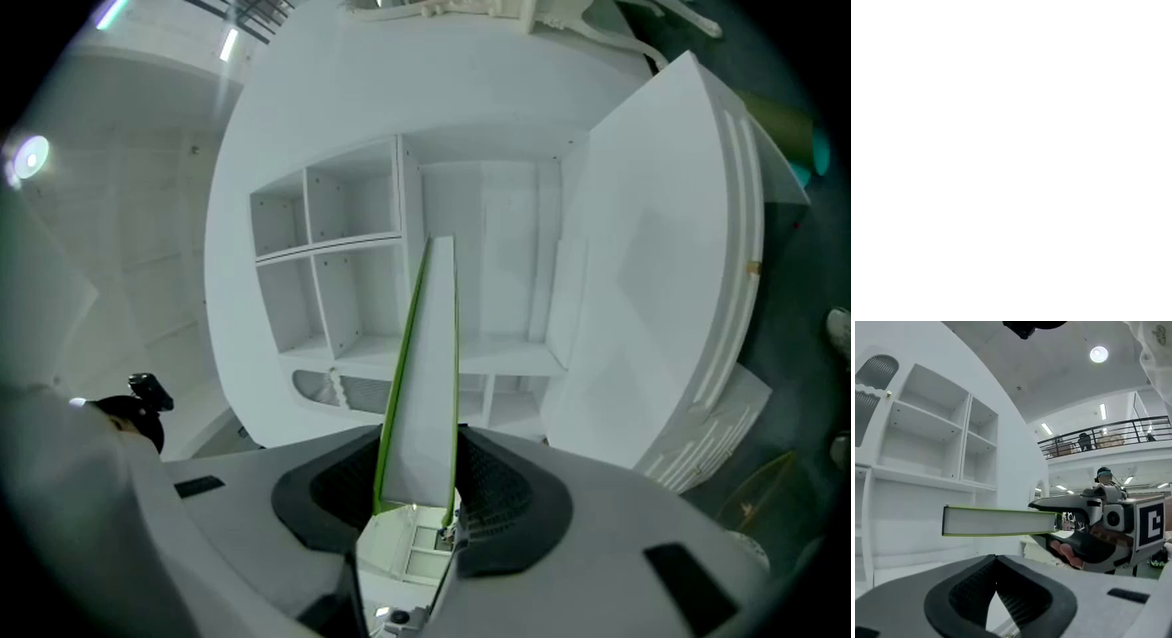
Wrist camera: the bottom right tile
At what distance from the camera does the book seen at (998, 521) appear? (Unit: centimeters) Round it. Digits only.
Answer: 14
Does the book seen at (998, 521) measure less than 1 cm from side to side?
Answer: No.
